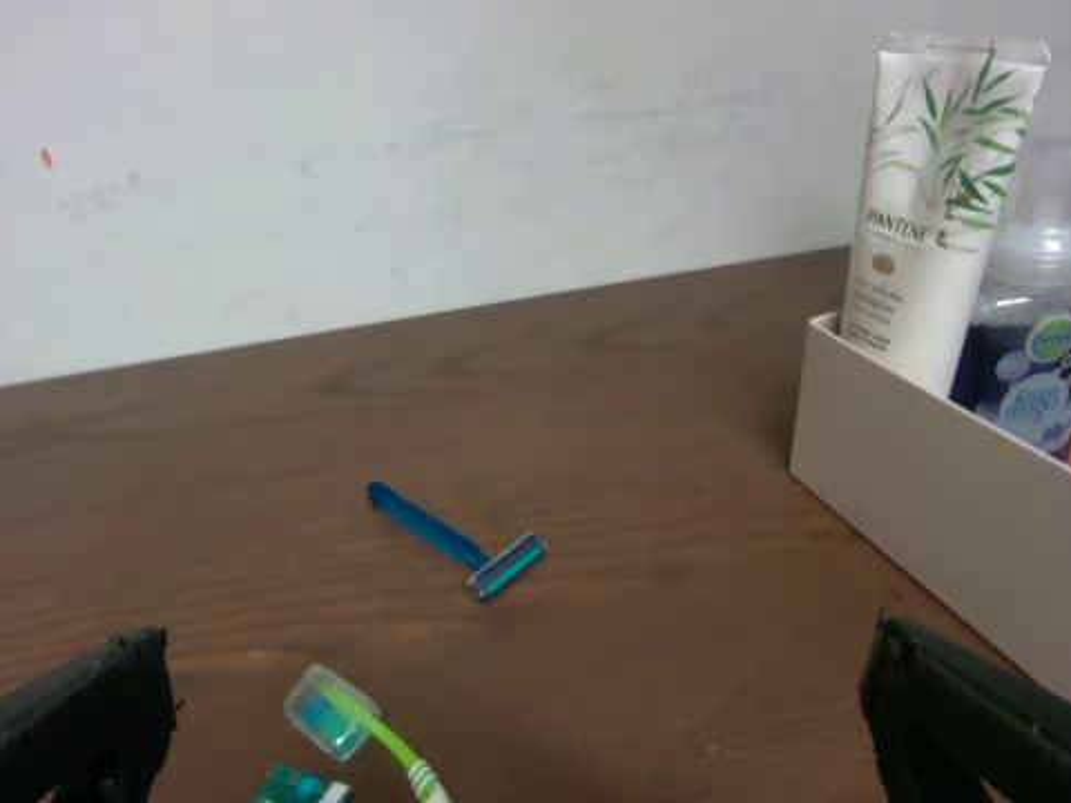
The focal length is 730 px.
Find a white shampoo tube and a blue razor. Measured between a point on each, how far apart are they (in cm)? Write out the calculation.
White shampoo tube: pixel (956, 88), depth ~ 26.2 cm
Blue razor: pixel (494, 576), depth ~ 33.4 cm
Difference in the image plane ~ 25.9 cm
Depth difference = 33.4 - 26.2 = 7.2 cm
Distance = sqrt(difference in the image plane**2 + depth difference**2) = sqrt(25.9**2 + 7.2**2) = 26.9 cm
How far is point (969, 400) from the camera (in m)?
0.336
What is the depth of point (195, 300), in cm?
57.4
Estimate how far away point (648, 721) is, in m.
0.273
